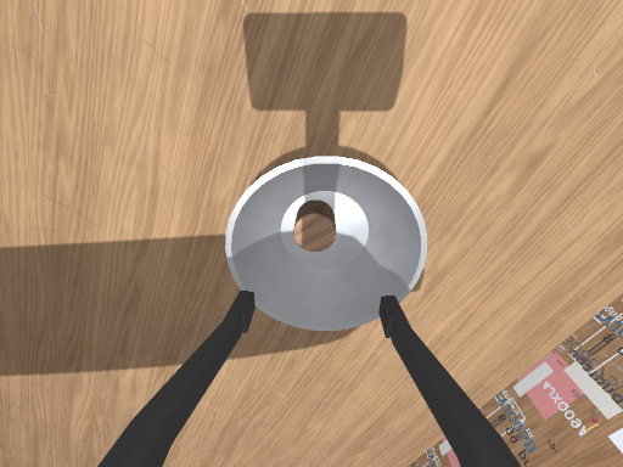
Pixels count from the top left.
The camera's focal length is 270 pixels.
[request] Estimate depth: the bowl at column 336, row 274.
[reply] About 175 mm.
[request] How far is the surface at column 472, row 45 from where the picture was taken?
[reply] About 124 mm.
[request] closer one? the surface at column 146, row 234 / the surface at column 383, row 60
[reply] The surface at column 383, row 60.
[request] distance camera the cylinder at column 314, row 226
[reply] About 139 mm.
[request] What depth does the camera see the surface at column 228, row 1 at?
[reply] About 120 mm.
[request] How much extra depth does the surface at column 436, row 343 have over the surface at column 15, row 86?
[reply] About 70 mm.
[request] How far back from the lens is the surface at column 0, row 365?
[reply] About 237 mm.
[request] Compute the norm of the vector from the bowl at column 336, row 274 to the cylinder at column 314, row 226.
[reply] About 49 mm.
